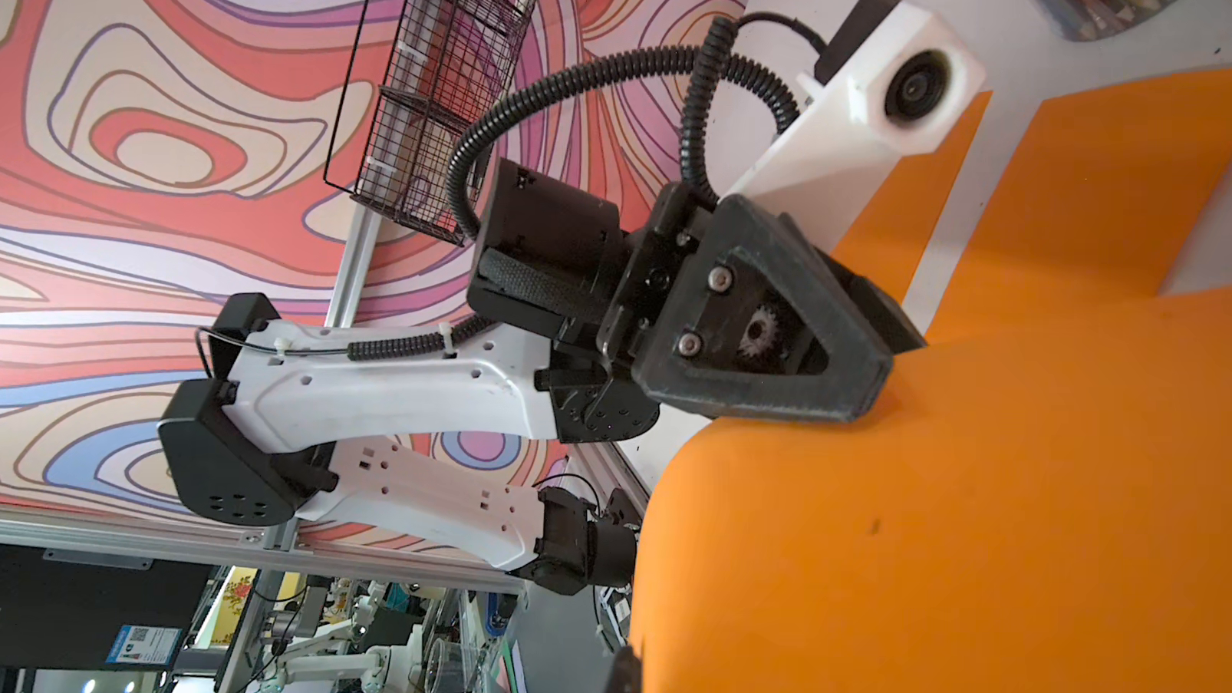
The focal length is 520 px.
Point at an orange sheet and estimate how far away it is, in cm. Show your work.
Location: (1123, 155)
Edge pixels: (1013, 155), (1180, 249)
Apparent span = √((1180 - 1013)² + (249 - 155)²) = 192 px
Actual span ≈ 10.9 cm
Depth = focal length × actual span / apparent span = 520 × 10.9 / 192 = 29.5 cm
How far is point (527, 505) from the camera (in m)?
0.499
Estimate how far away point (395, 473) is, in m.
0.401
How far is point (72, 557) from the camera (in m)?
0.709
